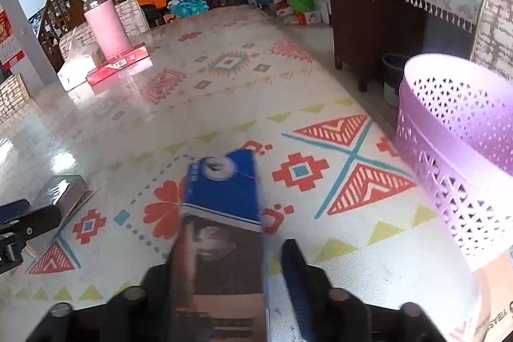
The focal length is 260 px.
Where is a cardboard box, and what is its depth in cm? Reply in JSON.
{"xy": [219, 325], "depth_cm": 7.3}
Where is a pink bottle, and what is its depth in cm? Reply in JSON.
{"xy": [101, 16], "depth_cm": 40.7}
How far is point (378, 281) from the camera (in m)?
0.107
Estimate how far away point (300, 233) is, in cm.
13.7
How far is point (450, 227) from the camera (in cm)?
15.1
